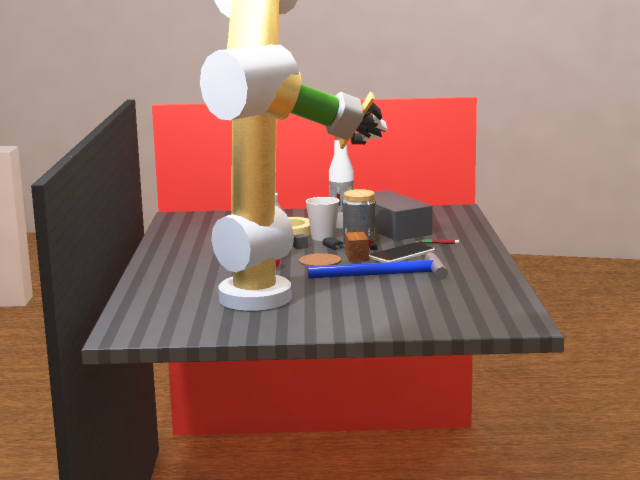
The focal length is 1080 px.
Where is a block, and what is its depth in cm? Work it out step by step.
Position in the image: (356, 246)
Endpoints: (357, 232), (357, 261)
Span in pixels = 261 − 232 = 29 px
Real span ≈ 6.6 cm
Depth = focal length × real span ÷ span in pixels = 1080 × 6.6 ÷ 29 = 245.8 cm
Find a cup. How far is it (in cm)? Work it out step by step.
Position in the image: (322, 217)
Endpoints: (309, 219), (336, 219)
Span in pixels = 336 − 309 = 27 px
Real span ≈ 6.3 cm
Depth = focal length × real span ÷ span in pixels = 1080 × 6.3 ÷ 27 = 252.0 cm
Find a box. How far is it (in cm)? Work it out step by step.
Position in the image: (402, 216)
Endpoints: (376, 216), (432, 213)
Span in pixels = √((432 − 376)² + (216 − 213)²) = 56 px
Real span ≈ 13.2 cm
Depth = focal length × real span ÷ span in pixels = 1080 × 13.2 ÷ 56 = 254.6 cm
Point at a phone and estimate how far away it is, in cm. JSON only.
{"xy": [401, 253], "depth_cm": 239.1}
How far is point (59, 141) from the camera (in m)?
5.223
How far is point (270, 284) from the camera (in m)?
2.091
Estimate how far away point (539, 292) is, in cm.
431.1
